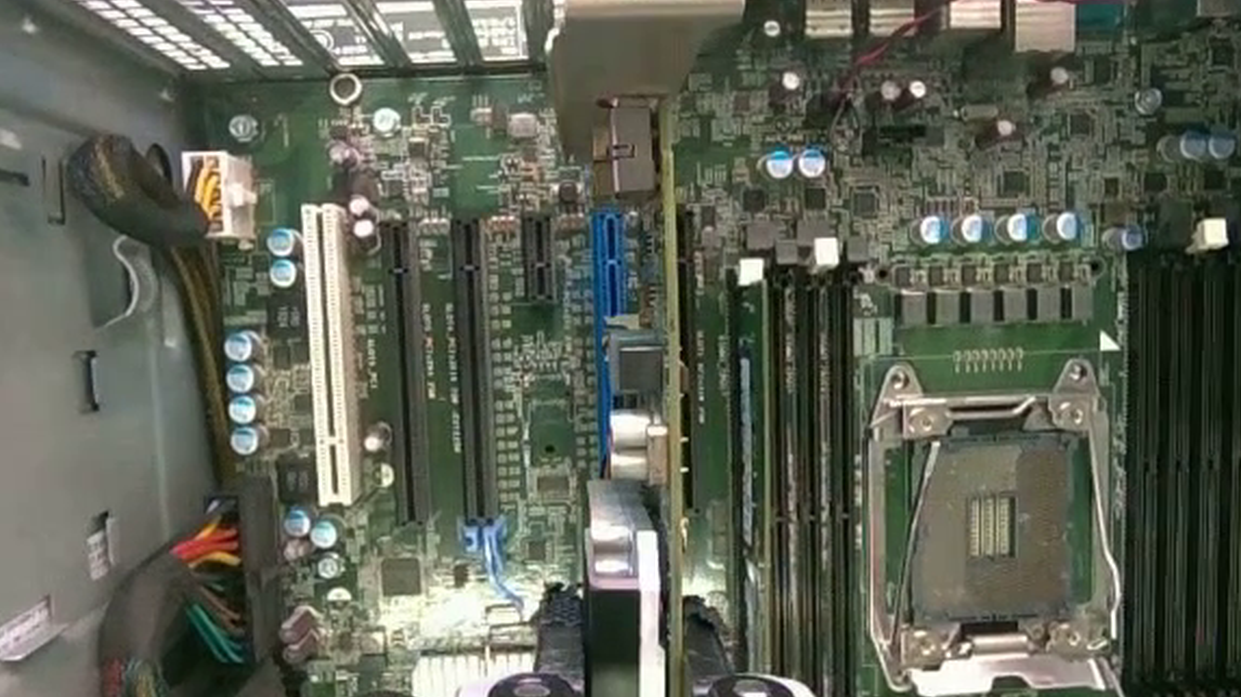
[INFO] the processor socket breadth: 7.4 cm
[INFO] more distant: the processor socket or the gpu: The processor socket
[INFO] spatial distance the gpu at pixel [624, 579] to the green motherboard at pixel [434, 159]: 15.9 cm
